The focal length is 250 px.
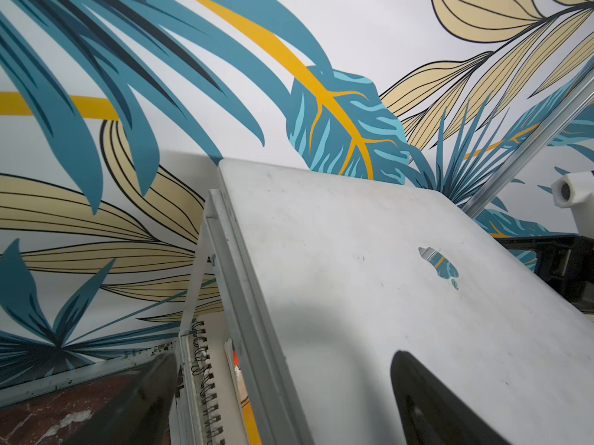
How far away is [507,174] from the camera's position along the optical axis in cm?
66.5

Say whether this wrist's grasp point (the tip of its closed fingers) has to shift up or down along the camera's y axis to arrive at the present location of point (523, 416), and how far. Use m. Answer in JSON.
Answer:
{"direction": "down", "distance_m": 0.038}

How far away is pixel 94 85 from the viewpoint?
0.579 feet

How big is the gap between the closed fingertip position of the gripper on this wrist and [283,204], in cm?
9.6

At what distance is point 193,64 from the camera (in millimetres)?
201

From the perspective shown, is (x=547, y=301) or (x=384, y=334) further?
(x=547, y=301)

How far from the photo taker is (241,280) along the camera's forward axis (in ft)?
0.418

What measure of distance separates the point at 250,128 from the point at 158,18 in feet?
0.370

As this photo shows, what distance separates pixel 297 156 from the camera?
1.055 ft

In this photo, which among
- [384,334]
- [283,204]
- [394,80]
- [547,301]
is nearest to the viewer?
[384,334]

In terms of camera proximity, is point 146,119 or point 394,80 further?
point 394,80

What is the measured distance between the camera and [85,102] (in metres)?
0.180

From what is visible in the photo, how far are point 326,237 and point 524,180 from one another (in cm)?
73.9

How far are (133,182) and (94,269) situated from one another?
0.392 ft

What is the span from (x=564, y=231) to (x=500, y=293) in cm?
59.1

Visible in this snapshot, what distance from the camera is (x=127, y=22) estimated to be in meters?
0.166

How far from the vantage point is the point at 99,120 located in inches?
7.52

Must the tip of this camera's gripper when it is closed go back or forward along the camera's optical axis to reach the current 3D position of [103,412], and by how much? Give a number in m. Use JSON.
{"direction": "back", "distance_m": 0.033}

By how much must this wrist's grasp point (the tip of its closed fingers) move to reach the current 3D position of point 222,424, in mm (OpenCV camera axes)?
(-60, 117, 122)

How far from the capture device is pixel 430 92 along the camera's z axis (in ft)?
1.218

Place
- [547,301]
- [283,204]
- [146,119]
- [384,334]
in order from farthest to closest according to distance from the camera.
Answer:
1. [547,301]
2. [146,119]
3. [283,204]
4. [384,334]

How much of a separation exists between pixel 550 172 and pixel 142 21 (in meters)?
0.830

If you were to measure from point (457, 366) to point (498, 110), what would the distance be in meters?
0.539

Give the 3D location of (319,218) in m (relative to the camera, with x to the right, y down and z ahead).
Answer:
(0.015, -0.003, 0.175)

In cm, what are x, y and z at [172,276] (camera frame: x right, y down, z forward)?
(-17.7, 7.2, 34.4)

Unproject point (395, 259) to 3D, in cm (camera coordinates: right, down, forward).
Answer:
(6.9, 2.5, 18.1)
